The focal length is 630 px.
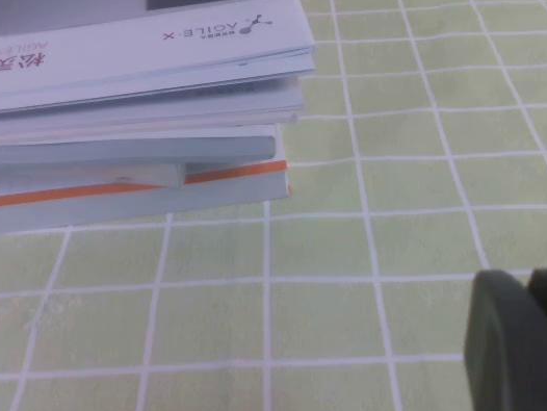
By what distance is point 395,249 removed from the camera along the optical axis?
28.3 centimetres

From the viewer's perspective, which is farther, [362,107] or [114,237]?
[362,107]

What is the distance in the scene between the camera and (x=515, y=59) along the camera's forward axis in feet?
1.28

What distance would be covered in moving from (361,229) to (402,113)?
95 millimetres

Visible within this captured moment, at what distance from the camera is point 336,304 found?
0.26 metres

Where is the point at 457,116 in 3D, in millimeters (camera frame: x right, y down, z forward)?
(102, -50, 351)

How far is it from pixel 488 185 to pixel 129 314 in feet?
0.59

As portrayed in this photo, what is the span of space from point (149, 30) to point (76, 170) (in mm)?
78

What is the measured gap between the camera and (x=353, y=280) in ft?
0.89

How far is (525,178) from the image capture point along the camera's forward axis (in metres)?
0.31

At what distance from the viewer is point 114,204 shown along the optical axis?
0.30m

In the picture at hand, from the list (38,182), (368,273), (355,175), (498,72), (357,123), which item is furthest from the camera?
(498,72)

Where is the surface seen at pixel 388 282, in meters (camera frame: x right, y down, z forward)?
(0.049, 0.033, 0.270)

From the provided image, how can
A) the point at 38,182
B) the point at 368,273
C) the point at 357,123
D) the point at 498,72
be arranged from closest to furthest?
the point at 368,273 < the point at 38,182 < the point at 357,123 < the point at 498,72

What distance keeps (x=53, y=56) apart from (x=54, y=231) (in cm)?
8.3

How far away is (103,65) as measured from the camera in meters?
0.29

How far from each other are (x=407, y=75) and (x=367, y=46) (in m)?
0.04

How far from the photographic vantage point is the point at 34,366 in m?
0.25

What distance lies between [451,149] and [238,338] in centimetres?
15.7

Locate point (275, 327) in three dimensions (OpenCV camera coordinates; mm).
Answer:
(1, 50, 257)

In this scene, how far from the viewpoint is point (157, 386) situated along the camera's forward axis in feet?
0.79

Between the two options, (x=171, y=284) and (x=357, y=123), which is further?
(x=357, y=123)

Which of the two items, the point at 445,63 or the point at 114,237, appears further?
the point at 445,63
